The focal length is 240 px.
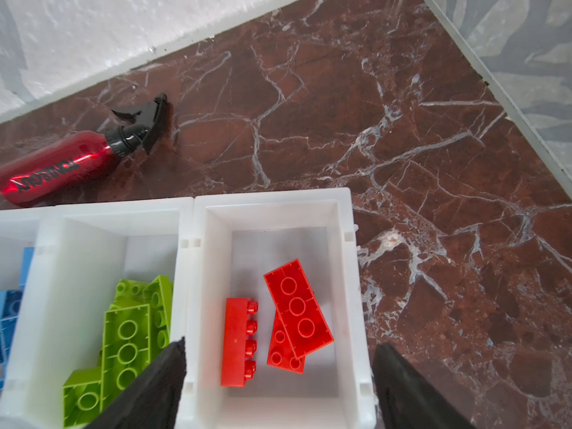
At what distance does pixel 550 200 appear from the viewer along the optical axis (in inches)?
9.78

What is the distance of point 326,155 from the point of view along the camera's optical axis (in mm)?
275

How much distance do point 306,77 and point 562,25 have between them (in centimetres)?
26.4

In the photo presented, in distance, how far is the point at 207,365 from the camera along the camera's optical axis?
0.17 meters

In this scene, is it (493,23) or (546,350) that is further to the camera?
(493,23)

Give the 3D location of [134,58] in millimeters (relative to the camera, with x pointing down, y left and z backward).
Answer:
(-217, 225, -350)

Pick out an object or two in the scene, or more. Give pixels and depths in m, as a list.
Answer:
- red spray bottle [64,163]: 0.246 m

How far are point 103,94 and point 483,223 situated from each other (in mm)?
482

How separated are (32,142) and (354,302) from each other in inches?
17.23

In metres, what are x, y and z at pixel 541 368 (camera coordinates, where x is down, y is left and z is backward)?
(0.122, -0.215, -0.213)

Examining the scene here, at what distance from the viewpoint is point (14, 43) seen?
0.29m

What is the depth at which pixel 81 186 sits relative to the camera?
0.935 ft

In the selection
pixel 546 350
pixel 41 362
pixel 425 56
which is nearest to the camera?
pixel 41 362

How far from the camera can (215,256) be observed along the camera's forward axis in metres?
0.20

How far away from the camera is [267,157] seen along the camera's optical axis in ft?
0.92

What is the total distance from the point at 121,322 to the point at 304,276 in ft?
0.49

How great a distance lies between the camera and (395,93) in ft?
0.95

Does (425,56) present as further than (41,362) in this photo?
Yes
